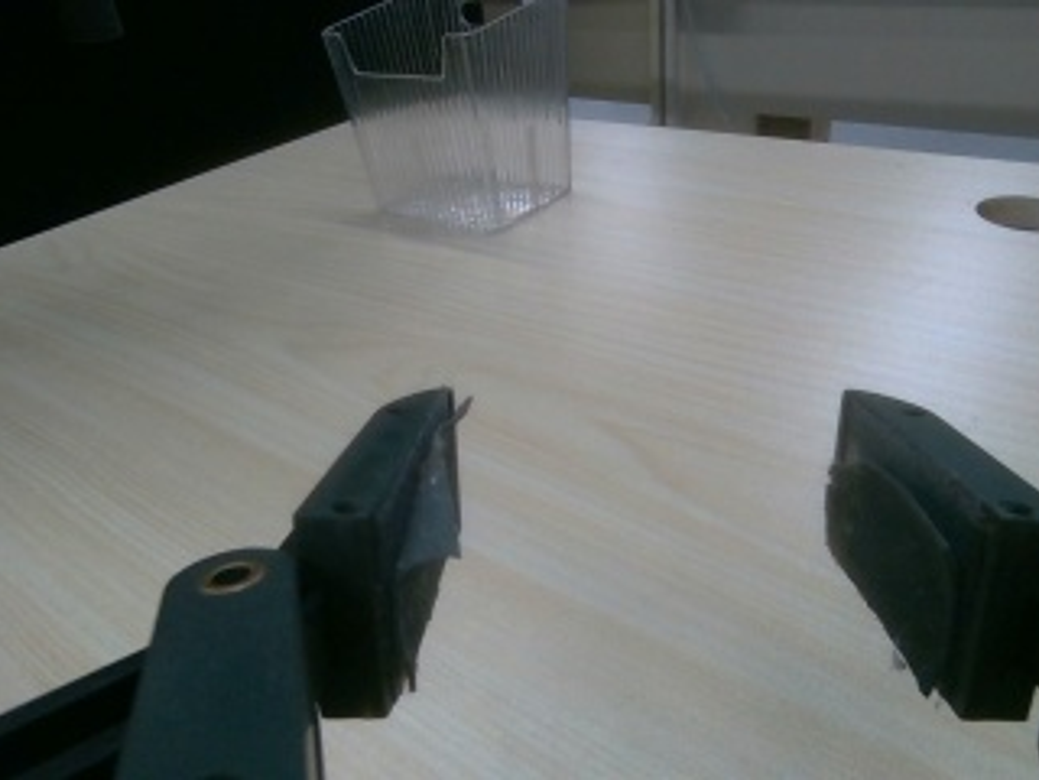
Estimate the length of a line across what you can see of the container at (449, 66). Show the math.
Physical size ~ 12.6 cm
Edges: (349, 115), (566, 115)
Size in the image = 566 - 349 = 217 px
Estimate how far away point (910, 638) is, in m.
0.081
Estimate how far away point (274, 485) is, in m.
0.246
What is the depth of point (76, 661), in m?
0.193
